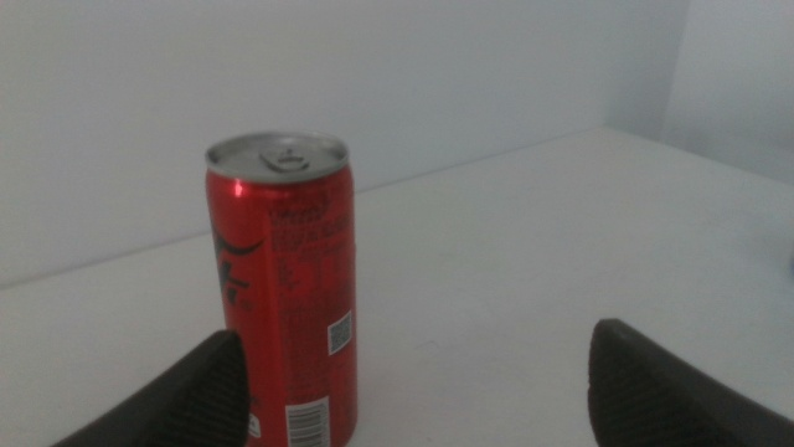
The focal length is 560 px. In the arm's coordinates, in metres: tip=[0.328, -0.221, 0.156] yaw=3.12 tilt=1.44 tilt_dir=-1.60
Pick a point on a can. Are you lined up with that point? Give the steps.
Can: at (284, 286)
Where the gripper would land if it went straight down: below the image
Gap right in the image ≈ -0.044 m
Gap up in the image ≈ 0.089 m
Image right, in the arm's axes = (cos(yaw), sin(yaw)) = (cos(3.12), sin(3.12)) = (-1.000, 0.022)
Image up, in the arm's axes = (-sin(yaw), cos(yaw)) = (-0.022, -1.000)
Move = gap right × image right + gap up × image up = -0.044 × (-1.000, 0.022) + 0.089 × (-0.022, -1.000) = (0.042, -0.090) m
Goal = tip + move = (0.328, -0.221) + (0.042, -0.090) = (0.370, -0.311) m
Length of the move = √(0.042² + (-0.090)²) = 0.099 m
Lined up (within 0.02 m)? 0.099 ≥ 0.02, so no
